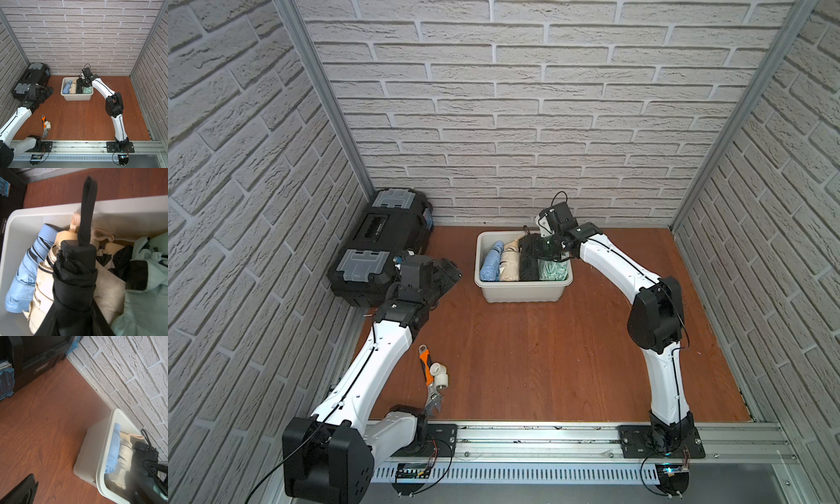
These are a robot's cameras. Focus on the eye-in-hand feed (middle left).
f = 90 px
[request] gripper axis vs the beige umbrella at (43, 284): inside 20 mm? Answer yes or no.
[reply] No
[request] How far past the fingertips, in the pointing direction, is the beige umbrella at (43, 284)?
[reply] ~3.6 cm
